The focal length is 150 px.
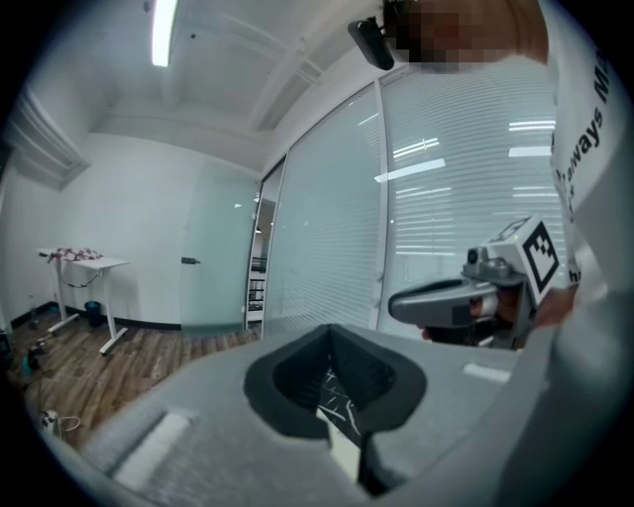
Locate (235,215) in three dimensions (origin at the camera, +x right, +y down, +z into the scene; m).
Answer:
(-1.152, -0.488, 1.808)

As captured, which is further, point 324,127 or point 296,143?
point 296,143

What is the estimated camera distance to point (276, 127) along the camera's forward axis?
202.9 centimetres

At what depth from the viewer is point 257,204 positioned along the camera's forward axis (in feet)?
6.634

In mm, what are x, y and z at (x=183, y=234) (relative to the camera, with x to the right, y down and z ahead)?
(-1618, -207, 1386)

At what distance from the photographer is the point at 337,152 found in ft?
2.655

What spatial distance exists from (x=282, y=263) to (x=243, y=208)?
4.226 feet

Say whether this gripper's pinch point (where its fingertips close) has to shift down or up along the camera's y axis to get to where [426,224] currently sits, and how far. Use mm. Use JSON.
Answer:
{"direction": "up", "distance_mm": 144}

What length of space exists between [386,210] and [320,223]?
0.395 meters

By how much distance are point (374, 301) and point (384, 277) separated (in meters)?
0.096

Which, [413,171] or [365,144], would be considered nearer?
[413,171]

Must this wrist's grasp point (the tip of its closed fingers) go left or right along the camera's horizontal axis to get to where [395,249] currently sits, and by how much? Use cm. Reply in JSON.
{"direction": "right", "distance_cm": 25.6}

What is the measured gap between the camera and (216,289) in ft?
5.399

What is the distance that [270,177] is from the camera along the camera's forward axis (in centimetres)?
194.0

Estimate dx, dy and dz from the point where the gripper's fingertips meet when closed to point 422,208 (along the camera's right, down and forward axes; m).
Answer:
(0.335, -0.201, 0.332)

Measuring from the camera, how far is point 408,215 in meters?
0.477

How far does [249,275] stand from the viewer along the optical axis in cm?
197.3

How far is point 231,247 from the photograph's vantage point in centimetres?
178.4

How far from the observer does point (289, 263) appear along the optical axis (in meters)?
1.040

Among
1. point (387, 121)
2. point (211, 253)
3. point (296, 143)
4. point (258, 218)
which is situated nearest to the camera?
point (387, 121)

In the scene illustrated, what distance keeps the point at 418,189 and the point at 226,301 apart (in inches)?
87.80

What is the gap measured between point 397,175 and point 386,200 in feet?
0.367

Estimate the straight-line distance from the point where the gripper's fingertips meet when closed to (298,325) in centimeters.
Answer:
88.6

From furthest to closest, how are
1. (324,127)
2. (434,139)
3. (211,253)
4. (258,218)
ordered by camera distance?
(258,218)
(211,253)
(324,127)
(434,139)

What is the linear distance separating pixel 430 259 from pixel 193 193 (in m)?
2.299

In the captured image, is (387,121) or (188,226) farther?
(188,226)

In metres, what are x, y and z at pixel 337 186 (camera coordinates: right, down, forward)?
(0.085, -0.354, 0.770)
